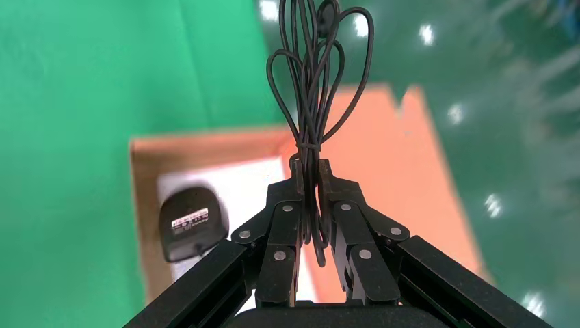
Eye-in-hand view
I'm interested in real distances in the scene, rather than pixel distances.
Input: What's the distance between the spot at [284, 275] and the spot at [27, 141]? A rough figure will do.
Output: 30 cm
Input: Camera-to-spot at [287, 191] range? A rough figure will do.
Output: 13 cm
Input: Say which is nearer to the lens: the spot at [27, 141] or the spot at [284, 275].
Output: the spot at [284, 275]
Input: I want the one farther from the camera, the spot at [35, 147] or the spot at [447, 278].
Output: the spot at [35, 147]
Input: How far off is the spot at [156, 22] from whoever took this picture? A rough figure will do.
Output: 36 cm
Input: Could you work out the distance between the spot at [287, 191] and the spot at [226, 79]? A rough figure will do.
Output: 29 cm
